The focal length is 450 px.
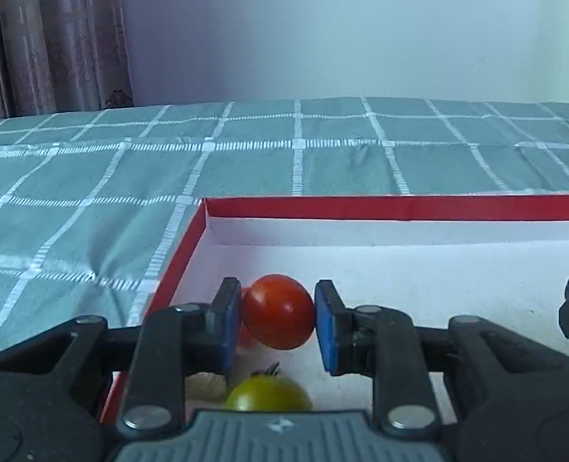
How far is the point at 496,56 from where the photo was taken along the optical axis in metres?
0.923

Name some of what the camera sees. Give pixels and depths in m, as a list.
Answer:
- green tomato (267,395): 0.162 m
- red cherry tomato (279,312): 0.140 m
- checked tablecloth (52,184): 0.387 m
- red-rimmed box (414,208): 0.280 m

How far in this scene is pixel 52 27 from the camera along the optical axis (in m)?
0.958

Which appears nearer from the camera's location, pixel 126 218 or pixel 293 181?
pixel 126 218

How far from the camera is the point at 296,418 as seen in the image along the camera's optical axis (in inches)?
2.55

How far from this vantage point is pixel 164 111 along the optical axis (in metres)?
0.567

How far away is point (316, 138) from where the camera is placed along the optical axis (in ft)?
1.502

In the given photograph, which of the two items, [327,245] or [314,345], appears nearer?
[314,345]

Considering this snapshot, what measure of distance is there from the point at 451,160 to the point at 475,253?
0.158 metres

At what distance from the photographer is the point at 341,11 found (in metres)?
0.979

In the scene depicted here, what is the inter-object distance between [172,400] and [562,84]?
1138 millimetres

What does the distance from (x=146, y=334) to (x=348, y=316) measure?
48mm

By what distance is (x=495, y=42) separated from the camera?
908 millimetres

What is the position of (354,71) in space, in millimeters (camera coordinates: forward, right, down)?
(1053, 174, -390)

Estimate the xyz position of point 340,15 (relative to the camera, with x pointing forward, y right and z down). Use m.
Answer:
(0.986, 0.137, -0.514)

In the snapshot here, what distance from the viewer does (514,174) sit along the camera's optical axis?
1.231 feet

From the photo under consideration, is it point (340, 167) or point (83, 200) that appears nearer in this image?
point (83, 200)

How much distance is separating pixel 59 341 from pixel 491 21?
1.084 meters
